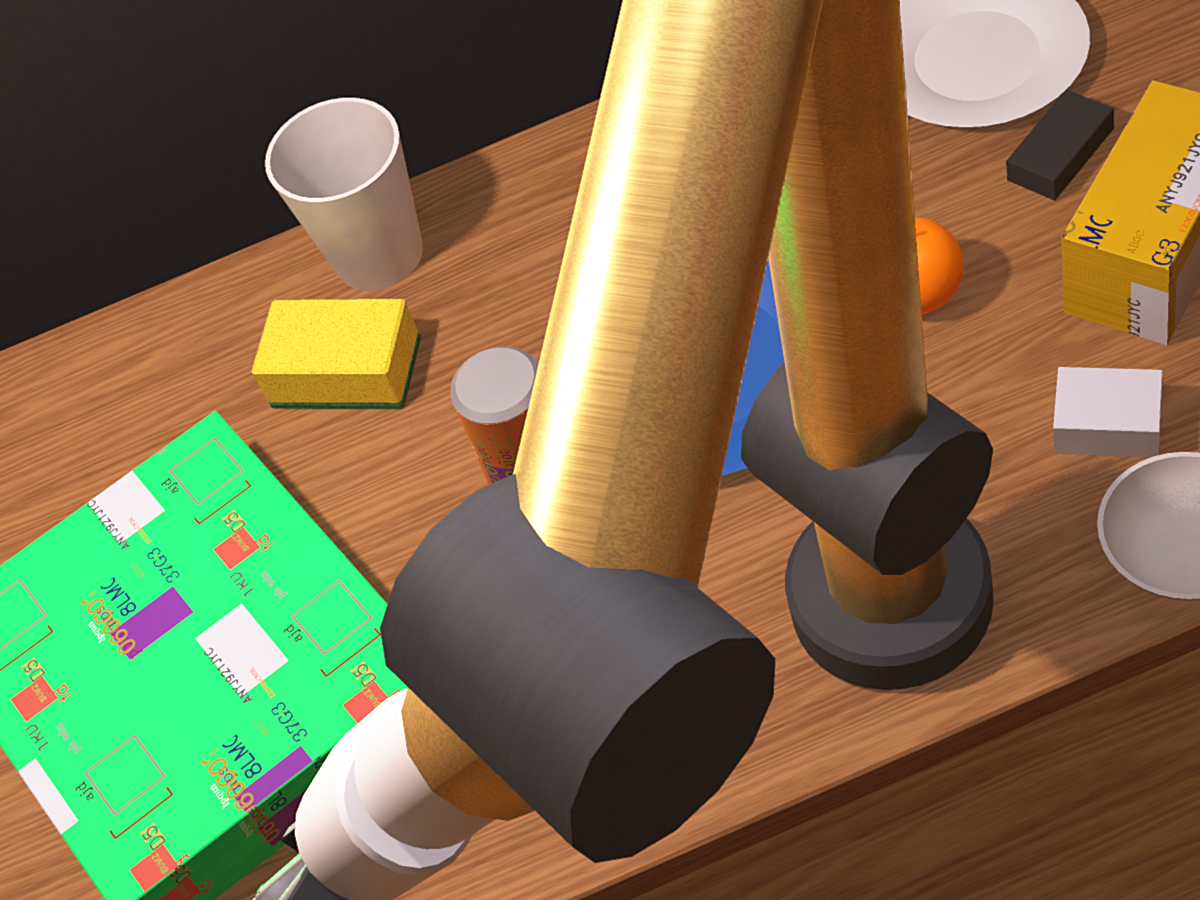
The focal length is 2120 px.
Measured point to point, the box at (1060, 144) and the point at (342, 606) are 0.5 m apart.
Comparing the point at (147, 728) with the plate at (989, 57), the nearer to the camera is the point at (147, 728).
Measured point to point, the block at (1108, 412) and the plate at (989, 57) are 0.3 m apart.
